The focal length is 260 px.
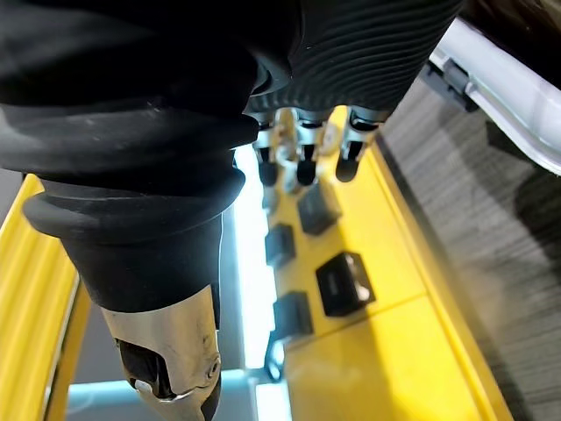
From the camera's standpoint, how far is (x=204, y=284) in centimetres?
8.2

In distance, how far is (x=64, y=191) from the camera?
56 millimetres

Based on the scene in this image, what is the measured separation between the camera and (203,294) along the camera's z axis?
83mm

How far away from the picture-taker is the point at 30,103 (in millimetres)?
47

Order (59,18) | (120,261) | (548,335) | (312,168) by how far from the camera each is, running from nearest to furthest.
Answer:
(59,18) < (120,261) < (312,168) < (548,335)

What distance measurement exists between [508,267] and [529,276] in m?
0.033

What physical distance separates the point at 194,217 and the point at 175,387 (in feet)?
0.215

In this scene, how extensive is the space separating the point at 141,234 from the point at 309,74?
2.76 inches

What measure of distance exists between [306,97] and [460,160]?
0.625 metres

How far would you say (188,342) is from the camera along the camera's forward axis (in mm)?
87

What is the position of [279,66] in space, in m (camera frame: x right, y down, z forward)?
(0.001, -0.036, 0.061)

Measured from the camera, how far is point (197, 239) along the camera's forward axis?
0.247 ft

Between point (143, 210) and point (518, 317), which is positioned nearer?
point (143, 210)

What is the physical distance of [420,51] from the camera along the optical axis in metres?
0.086

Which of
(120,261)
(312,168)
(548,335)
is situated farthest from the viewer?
(548,335)

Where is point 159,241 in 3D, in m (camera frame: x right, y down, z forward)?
(-0.030, 0.006, 0.070)

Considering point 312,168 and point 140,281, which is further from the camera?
point 312,168

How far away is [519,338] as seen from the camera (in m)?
0.462

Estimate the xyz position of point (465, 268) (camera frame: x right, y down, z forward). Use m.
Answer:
(0.398, 0.100, 0.552)

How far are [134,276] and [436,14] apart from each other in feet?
0.364

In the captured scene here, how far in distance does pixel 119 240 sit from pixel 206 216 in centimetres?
2.1

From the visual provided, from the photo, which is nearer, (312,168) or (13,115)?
(13,115)

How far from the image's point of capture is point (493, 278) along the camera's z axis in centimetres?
50.7
